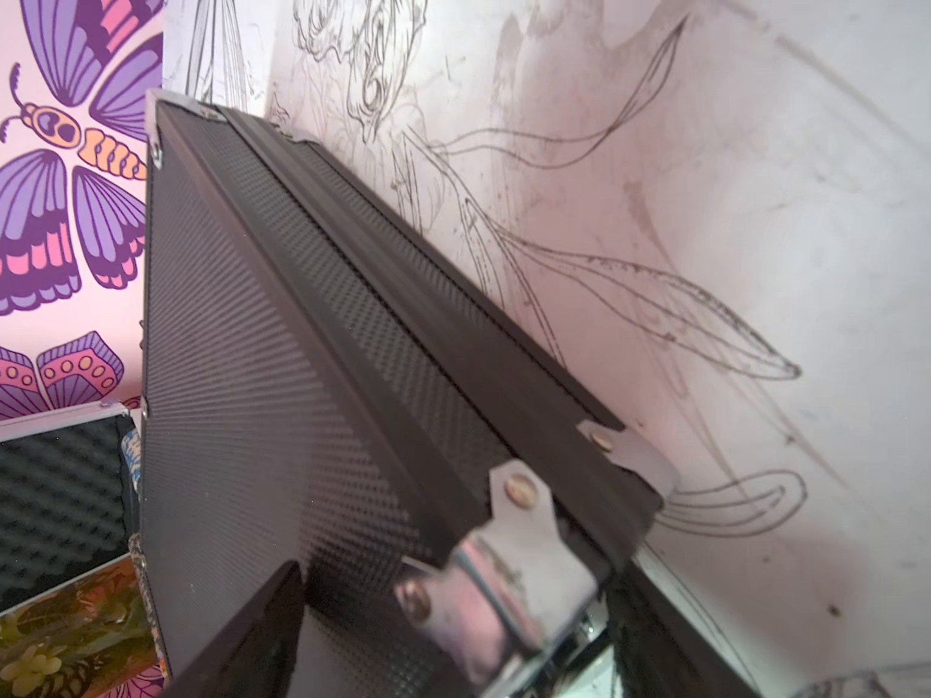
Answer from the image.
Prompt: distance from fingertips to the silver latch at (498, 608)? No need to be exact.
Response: About 5 cm

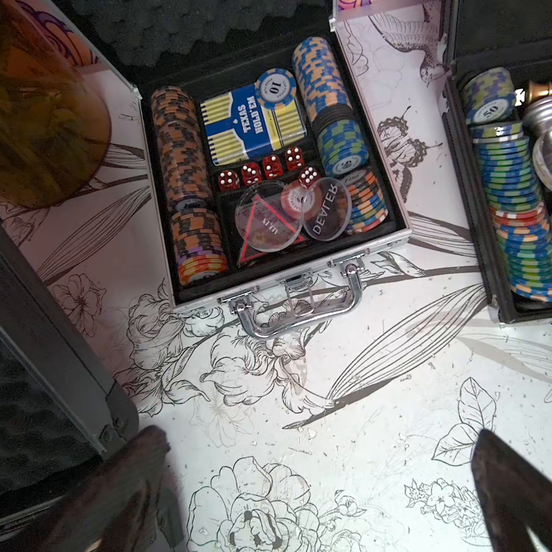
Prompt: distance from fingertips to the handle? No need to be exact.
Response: About 17 cm

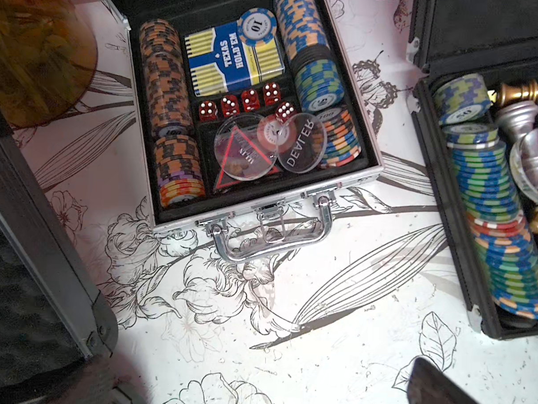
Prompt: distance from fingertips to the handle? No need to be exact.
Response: About 17 cm

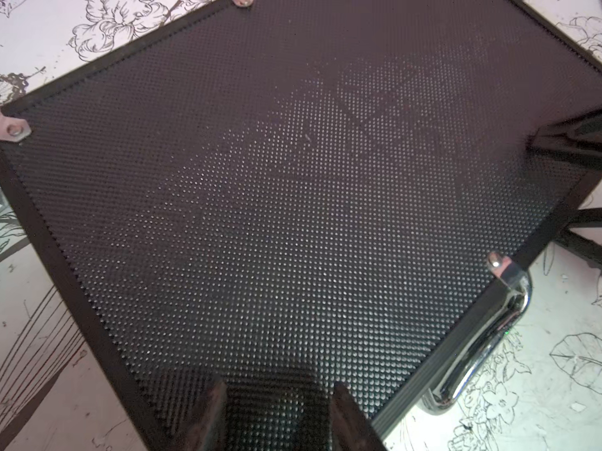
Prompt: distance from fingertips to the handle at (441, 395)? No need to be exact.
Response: About 11 cm

